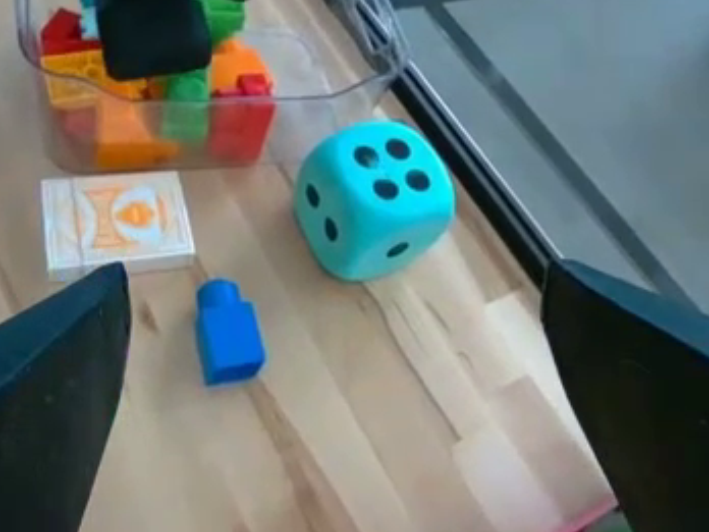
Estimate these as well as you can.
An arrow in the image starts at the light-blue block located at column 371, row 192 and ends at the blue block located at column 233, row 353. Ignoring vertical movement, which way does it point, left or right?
Left
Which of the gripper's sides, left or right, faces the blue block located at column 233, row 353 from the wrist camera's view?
Left
